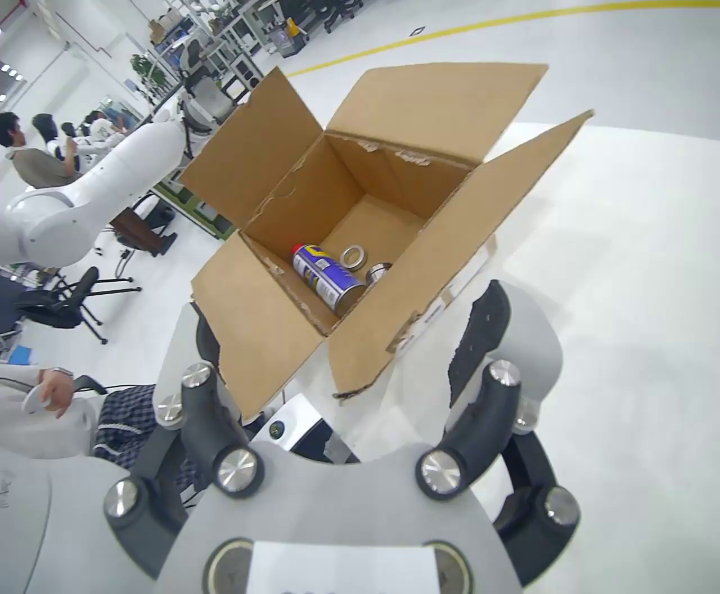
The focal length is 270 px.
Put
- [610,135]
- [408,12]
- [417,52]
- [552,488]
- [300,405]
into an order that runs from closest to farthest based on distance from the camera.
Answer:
1. [552,488]
2. [610,135]
3. [300,405]
4. [417,52]
5. [408,12]

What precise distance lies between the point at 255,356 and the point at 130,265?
3.593 meters

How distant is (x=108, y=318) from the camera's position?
2.615 m

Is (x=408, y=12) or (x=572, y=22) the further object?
(x=408, y=12)

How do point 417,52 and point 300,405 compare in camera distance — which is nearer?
point 300,405

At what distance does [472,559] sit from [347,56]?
3839mm

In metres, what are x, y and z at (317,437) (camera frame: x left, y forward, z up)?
(0.075, 0.681, -0.381)

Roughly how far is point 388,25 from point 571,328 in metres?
3.705

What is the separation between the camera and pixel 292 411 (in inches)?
28.74

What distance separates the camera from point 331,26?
376.1 centimetres

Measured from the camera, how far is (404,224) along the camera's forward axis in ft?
1.580

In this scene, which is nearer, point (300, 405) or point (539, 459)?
point (539, 459)

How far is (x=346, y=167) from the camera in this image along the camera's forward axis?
51.8 cm

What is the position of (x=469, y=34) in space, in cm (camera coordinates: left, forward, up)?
(-91.1, 180.8, 186.3)

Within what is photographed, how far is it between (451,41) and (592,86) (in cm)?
127.4

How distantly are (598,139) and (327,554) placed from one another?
55.6 cm

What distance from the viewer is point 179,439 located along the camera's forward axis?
7.6cm

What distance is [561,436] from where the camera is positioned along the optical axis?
258 mm

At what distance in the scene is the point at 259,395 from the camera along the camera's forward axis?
28.1cm

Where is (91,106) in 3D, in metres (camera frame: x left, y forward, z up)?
(4.416, 4.321, 3.184)

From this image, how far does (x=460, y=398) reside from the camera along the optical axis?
7.8cm

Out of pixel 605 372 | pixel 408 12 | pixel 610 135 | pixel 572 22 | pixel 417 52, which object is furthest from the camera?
pixel 408 12

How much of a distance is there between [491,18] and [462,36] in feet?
0.746
